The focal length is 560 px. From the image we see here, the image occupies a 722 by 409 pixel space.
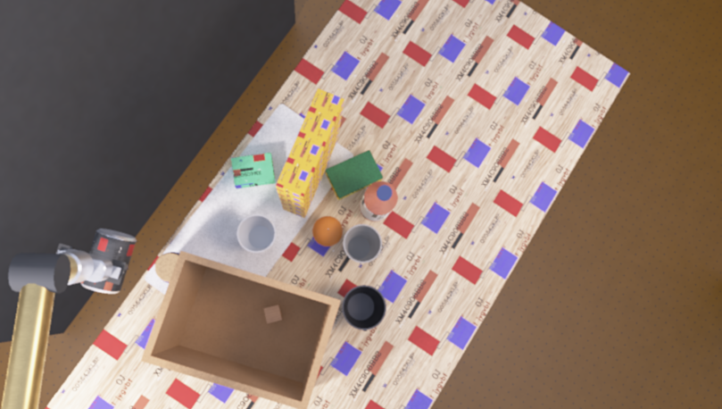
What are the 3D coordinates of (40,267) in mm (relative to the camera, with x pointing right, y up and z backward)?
(-463, -91, -811)

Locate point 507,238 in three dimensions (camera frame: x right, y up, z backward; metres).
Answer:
(0.336, -0.079, -1.291)

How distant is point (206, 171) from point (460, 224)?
124.4cm

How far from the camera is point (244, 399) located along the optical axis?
1184 millimetres

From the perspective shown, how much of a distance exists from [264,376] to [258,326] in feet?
0.386

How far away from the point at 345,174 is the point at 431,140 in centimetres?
22.4

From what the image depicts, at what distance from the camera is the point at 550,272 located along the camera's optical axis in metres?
2.251

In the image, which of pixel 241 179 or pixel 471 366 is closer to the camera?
pixel 241 179

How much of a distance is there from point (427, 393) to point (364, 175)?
1.624 ft

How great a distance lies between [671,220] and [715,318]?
0.427 metres

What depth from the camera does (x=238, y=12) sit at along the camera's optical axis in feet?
5.748

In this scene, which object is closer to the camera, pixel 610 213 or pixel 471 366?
pixel 471 366

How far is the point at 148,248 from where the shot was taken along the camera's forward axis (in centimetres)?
212.7

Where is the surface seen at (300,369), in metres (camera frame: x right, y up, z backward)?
(-0.130, -0.352, -1.199)

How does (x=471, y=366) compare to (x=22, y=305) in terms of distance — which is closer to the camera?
(x=22, y=305)

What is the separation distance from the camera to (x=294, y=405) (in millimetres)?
979

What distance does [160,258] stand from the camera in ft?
3.637

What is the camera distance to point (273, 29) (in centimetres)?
212.9

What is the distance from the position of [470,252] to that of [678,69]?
176.8cm

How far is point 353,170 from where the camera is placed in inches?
49.29

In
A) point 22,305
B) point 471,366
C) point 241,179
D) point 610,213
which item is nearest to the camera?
point 22,305

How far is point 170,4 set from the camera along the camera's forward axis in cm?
136.4

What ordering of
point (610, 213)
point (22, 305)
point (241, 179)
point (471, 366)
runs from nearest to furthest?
point (22, 305) < point (241, 179) < point (471, 366) < point (610, 213)
